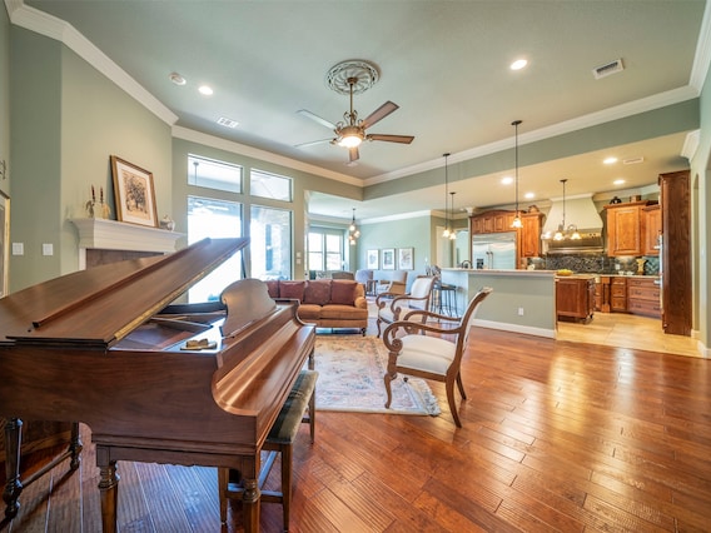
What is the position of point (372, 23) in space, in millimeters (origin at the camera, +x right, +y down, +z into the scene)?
(138, -2147, 2554)

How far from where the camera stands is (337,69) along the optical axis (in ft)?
10.3

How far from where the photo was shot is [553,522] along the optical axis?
1423 mm

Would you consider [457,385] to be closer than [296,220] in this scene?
Yes

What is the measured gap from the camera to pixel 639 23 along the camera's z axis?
2.63 m

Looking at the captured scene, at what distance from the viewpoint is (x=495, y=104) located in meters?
3.88

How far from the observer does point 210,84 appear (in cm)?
340

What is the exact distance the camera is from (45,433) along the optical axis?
181 centimetres

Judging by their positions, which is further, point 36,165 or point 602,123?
point 602,123

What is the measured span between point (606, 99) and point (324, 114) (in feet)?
12.0

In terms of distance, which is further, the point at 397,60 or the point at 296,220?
the point at 296,220

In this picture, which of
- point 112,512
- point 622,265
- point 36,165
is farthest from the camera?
point 622,265

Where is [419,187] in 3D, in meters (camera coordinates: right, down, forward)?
(1.38, -1.73, 6.37)

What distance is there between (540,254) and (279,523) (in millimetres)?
8402

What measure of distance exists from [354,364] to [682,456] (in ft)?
8.42

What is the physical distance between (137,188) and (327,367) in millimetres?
3270

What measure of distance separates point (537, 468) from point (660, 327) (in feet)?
18.7

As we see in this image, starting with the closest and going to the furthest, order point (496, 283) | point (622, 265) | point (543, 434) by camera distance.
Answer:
1. point (543, 434)
2. point (496, 283)
3. point (622, 265)

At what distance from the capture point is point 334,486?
1.60 m

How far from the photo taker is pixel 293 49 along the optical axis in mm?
2848

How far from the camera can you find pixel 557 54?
117 inches

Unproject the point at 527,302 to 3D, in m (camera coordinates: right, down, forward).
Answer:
(2.88, 0.60, 5.01)

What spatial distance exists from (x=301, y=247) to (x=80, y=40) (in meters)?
4.13
